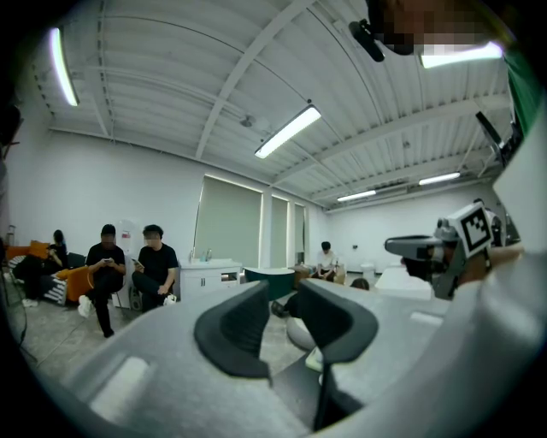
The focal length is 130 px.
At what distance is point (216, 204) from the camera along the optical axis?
248.3 centimetres

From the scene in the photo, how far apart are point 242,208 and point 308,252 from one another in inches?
99.58

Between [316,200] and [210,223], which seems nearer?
[210,223]

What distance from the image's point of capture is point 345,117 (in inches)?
56.37

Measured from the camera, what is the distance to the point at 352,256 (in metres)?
4.24

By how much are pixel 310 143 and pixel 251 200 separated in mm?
1843

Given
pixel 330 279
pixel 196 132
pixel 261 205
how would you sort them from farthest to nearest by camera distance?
pixel 261 205
pixel 330 279
pixel 196 132

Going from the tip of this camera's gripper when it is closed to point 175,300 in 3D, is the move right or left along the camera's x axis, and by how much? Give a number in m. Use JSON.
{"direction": "left", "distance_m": 1.029}

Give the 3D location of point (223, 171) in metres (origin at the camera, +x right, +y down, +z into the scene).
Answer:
(-1.255, -0.992, 2.641)

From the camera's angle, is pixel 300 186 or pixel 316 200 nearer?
pixel 300 186

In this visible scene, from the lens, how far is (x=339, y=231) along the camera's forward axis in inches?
184.74

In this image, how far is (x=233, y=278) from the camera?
2016 millimetres

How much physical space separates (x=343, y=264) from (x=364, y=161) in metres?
2.44

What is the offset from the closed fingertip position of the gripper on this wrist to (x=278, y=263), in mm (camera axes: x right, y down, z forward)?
(-62, 1213, 3259)

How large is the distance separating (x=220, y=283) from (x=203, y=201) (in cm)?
155.2

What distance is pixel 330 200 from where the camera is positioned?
4551mm

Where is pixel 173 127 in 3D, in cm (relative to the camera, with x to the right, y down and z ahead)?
(-166.8, -138.9, 144.6)

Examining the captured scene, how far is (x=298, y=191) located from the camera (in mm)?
3837

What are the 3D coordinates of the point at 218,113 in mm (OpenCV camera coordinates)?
(-770, -1283, 1266)

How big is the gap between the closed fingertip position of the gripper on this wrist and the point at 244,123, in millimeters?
1663

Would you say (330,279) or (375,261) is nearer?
(330,279)

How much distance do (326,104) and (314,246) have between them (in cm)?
391.6

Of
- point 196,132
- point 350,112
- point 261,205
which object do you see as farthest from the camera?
point 261,205

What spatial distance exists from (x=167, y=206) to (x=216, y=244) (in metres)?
1.14

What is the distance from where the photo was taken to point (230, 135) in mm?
1821

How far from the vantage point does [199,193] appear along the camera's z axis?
2246mm

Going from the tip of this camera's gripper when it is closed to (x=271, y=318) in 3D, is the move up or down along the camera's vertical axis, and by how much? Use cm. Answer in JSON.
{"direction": "down", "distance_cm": 147.1}
